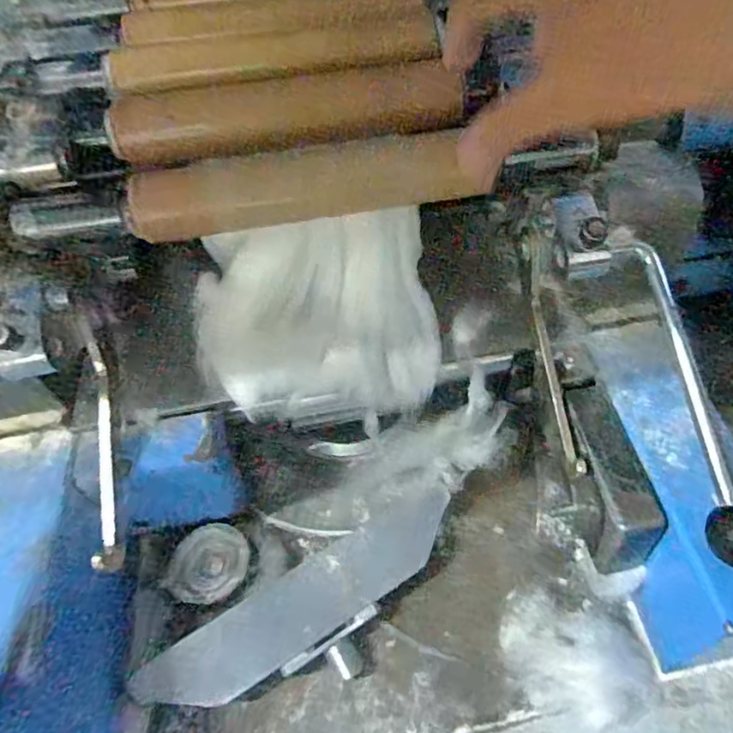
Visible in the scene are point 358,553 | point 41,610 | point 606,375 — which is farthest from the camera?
point 358,553

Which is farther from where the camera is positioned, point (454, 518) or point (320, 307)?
point (454, 518)

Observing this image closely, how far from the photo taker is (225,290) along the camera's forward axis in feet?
1.120

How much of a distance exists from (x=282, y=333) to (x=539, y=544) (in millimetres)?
205

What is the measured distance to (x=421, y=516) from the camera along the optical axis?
14.42 inches

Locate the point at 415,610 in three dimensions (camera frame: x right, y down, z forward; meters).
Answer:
(0.031, 0.143, 0.359)

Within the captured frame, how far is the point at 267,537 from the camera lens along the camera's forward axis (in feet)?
1.258

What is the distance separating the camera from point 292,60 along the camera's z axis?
1.110 ft

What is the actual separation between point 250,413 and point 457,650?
0.590ft

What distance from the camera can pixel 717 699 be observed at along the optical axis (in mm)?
309

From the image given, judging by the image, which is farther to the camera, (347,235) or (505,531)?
(505,531)

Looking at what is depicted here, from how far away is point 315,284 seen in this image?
342 millimetres

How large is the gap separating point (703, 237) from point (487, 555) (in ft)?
0.855

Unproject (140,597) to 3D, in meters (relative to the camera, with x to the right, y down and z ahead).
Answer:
(-0.124, 0.128, 0.358)

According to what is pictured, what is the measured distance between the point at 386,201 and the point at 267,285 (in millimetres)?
82

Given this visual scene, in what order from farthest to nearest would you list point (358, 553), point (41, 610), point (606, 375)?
point (358, 553)
point (606, 375)
point (41, 610)

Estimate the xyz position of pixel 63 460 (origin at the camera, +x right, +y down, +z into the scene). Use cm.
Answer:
(-15.5, 4.8, 33.2)

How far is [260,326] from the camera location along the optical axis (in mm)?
347

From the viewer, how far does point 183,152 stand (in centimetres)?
30.9

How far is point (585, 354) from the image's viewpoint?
0.334 metres

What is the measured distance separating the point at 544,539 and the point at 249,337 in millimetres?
219

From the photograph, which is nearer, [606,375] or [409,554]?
[606,375]

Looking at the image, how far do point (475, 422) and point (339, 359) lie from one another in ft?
0.309
